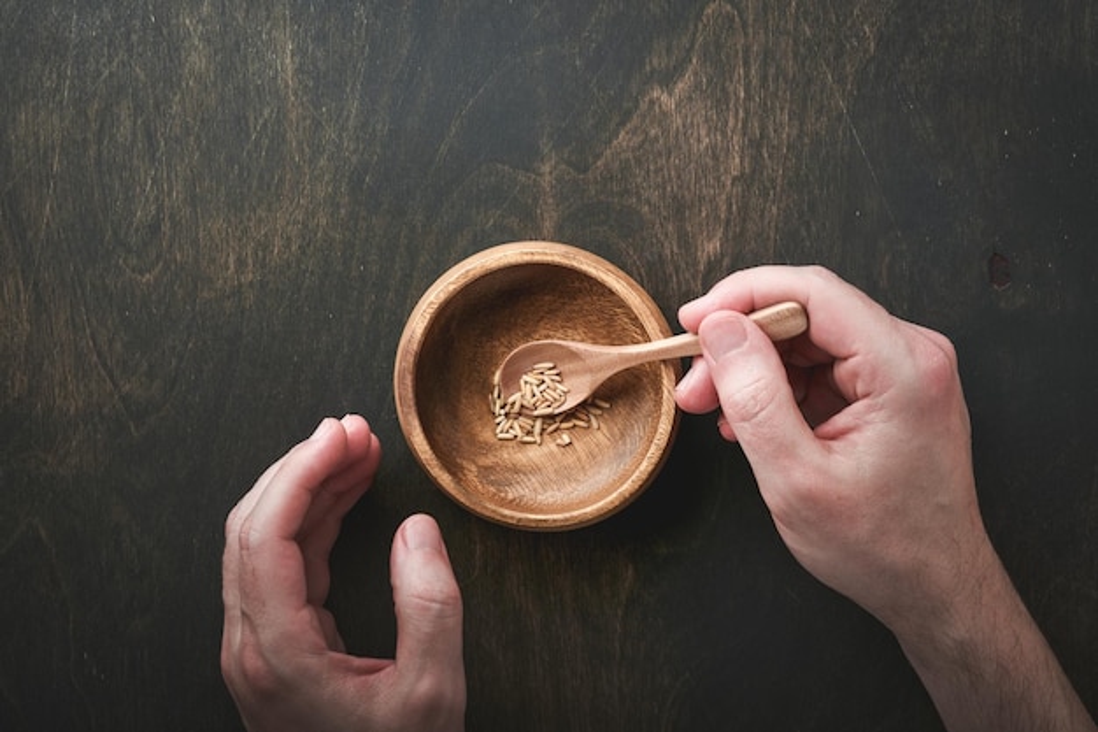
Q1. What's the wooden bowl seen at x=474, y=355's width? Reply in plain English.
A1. Probably around 111 mm.

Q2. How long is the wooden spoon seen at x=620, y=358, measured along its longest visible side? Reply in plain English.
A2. 119 mm.

